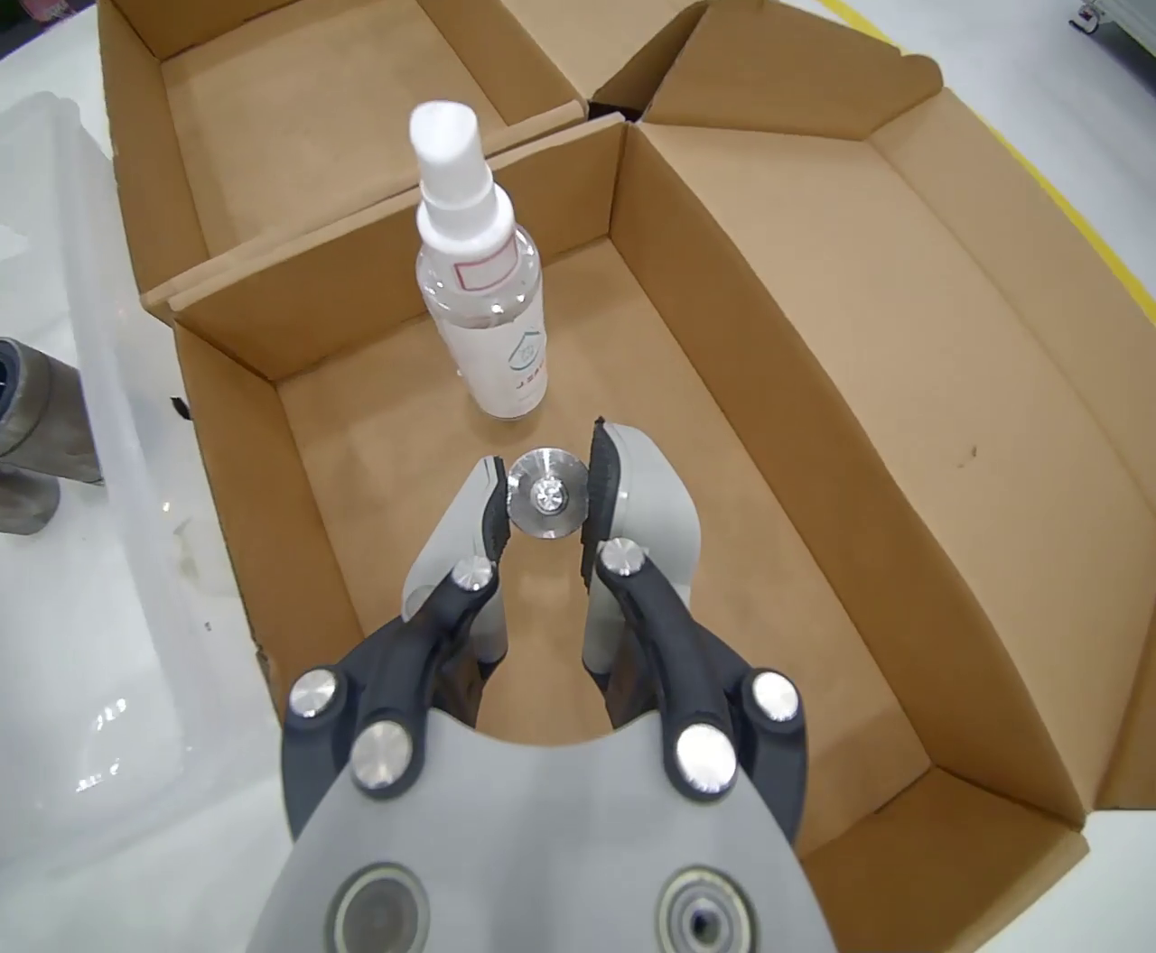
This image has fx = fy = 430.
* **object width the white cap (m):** 0.016
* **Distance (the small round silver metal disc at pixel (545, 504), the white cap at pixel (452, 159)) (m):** 0.091
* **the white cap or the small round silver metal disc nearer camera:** white cap
